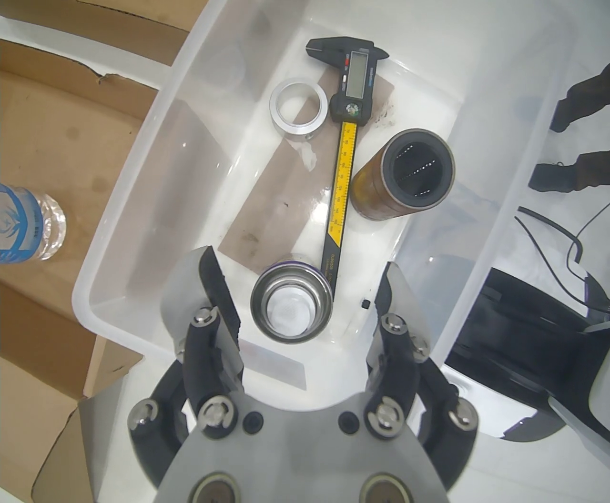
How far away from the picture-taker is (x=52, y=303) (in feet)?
0.680

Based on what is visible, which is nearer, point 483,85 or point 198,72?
point 198,72

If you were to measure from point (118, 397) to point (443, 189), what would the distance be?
0.338 m

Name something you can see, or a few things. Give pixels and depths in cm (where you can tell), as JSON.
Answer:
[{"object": "silver ring", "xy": [299, 109]}, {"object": "caliper", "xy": [344, 170], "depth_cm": 20.0}, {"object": "brown bearing", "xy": [405, 176], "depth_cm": 17.3}, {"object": "clear bin", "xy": [139, 156]}, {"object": "steel sleeve", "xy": [291, 305]}]

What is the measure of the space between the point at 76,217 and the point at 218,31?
8.10 inches

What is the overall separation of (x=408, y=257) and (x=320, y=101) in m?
0.154

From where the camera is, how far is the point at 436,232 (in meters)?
0.175

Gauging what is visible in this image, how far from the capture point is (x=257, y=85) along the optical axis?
18.4cm

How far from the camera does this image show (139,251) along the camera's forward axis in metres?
0.137

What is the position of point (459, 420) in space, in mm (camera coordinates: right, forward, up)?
(49, 67, -50)

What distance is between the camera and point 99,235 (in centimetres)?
11.2

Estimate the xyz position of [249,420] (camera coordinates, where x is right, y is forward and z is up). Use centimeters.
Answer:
(-1.4, 6.1, -4.4)

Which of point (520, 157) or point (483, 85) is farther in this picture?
point (483, 85)

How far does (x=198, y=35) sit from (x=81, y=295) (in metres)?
0.147

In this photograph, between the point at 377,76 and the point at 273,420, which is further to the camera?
the point at 377,76

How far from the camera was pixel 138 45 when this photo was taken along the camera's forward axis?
0.580 ft

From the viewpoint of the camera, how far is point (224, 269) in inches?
8.26

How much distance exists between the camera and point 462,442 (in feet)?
0.205
